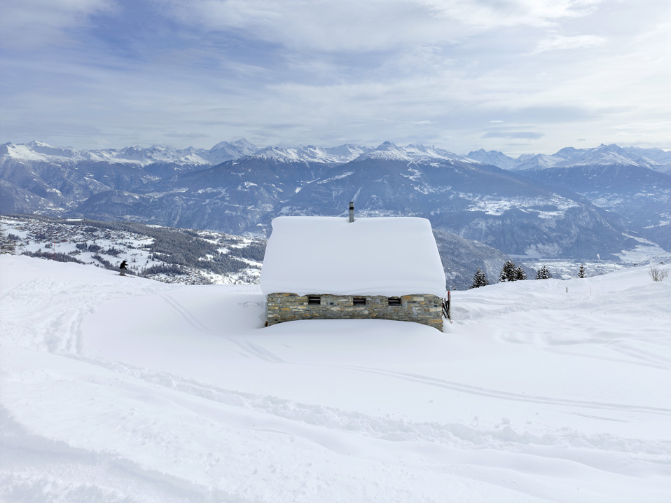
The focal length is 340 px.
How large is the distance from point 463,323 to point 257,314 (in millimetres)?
11205

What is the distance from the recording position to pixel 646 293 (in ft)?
70.5

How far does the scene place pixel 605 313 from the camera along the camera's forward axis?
63.1 feet

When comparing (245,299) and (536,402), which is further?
(245,299)

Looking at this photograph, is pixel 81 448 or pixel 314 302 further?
pixel 314 302

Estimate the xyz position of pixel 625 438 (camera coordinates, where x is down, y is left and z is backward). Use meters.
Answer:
(3.86, -6.01, -7.12)

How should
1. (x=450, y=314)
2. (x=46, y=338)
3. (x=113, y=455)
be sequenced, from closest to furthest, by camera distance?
1. (x=113, y=455)
2. (x=46, y=338)
3. (x=450, y=314)

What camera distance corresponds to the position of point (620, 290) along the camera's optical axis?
2330 cm

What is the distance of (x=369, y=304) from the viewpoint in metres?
17.0

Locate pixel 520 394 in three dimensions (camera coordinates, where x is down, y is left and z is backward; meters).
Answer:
(4.01, -5.16, -9.62)

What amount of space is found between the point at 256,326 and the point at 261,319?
88 cm

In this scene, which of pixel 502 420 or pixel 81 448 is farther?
pixel 502 420

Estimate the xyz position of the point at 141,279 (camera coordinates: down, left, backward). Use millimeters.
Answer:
(2451, 16732, -29719)

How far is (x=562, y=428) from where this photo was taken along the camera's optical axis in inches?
298

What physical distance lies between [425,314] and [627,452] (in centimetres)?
1026

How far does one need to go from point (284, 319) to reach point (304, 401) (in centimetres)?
867

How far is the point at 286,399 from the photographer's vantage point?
28.4ft

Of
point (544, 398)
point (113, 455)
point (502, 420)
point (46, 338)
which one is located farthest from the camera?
point (46, 338)

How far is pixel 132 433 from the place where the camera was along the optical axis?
6062mm

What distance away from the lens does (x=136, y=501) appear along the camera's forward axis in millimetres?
4410

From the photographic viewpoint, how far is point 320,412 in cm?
802

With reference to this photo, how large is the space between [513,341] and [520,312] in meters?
5.47

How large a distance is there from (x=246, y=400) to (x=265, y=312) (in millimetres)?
10300
